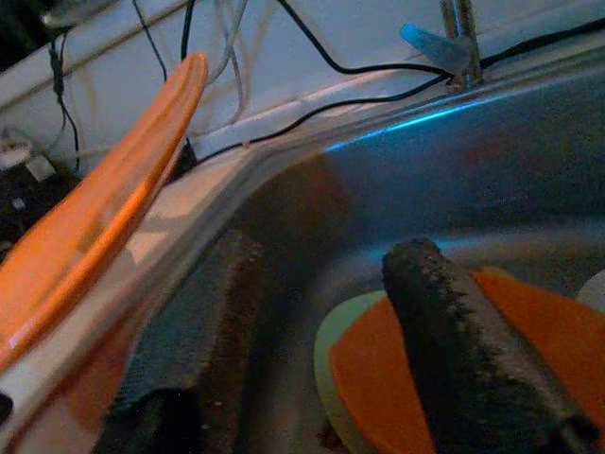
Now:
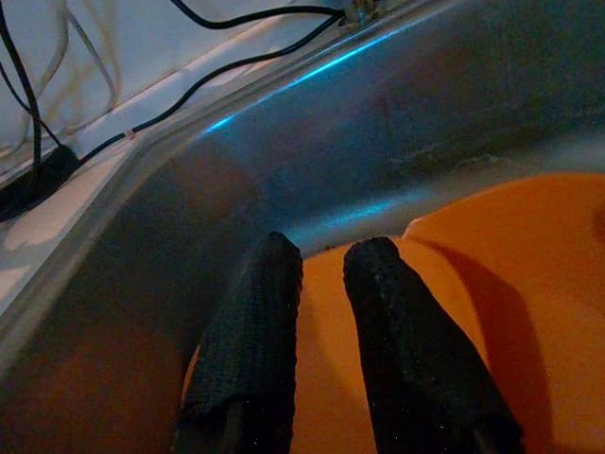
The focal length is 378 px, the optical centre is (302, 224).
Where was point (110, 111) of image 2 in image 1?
[232, 123]
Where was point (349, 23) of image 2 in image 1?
[456, 84]
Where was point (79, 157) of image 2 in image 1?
[198, 157]
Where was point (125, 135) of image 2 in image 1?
[242, 145]
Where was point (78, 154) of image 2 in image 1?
[197, 154]
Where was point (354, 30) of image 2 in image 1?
[461, 91]
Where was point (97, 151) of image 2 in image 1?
[216, 154]
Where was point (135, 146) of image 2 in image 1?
[253, 155]
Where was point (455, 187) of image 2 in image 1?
[526, 238]
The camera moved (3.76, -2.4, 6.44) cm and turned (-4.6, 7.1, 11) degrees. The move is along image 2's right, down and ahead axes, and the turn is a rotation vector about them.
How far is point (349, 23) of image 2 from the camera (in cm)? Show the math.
In image 1: (456, 84)
Lens distortion: small
Without the rotation = (456, 84) rotated by (4.6, -7.1, -11) degrees = (377, 32)
Shift in x = 377 − 349 = 28 px
Pixels from centre = 377 − 302 = 75 px
Depth = (focal length × move right − pixels from centre × move ahead) / shift = (378 × 3.76 − 75 × 6.44) / 28 = (1421.28 − 483) / 28 = 938.28 / 28 = 33.5 cm
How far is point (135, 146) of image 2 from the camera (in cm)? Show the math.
In image 1: (253, 155)
Lens distortion: small
Without the rotation = (253, 155) rotated by (4.6, -7.1, -11) degrees = (187, 137)
Shift in x = 187 − 135 = 52 px
Pixels from centre = 187 − 302 = -115 px
Depth = (focal length × move right − pixels from centre × move ahead) / shift = (378 × 3.76 − (-115) × 6.44) / 52 = (1421.28 − (-740.6)) / 52 = 2161.88 / 52 = 41.6 cm
